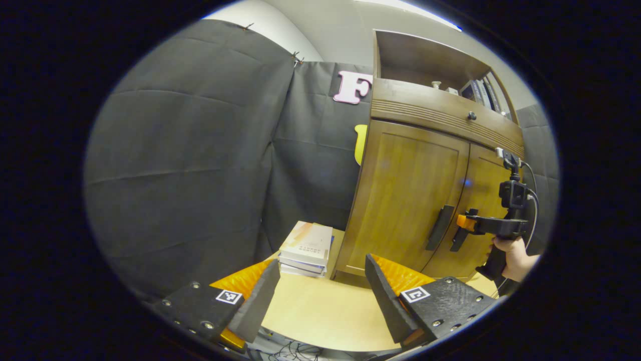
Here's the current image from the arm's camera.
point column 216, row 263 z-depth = 724 millimeters.
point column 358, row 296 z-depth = 460 millimeters.
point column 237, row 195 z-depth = 838 millimeters.
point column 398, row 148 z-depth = 404 millimeters.
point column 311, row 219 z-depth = 1138 millimeters.
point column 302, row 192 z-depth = 1125 millimeters.
